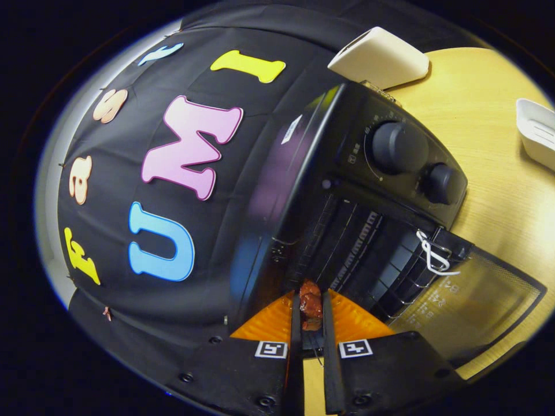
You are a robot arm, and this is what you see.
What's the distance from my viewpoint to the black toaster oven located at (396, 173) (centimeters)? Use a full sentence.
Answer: From where the picture was taken, the black toaster oven located at (396, 173) is about 9.2 centimeters away.
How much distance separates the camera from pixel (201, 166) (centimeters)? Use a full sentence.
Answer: The estimated depth of pixel (201, 166) from the camera is 59.7 centimeters.
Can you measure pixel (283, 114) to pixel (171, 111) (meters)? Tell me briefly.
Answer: Straight-line distance, pixel (283, 114) to pixel (171, 111): 0.433 meters.
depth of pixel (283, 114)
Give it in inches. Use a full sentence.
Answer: The camera sees pixel (283, 114) at a depth of 23.1 inches.
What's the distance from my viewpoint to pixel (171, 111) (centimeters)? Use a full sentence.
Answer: The range from the camera to pixel (171, 111) is 53.9 centimeters.
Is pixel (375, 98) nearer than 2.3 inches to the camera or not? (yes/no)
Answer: no
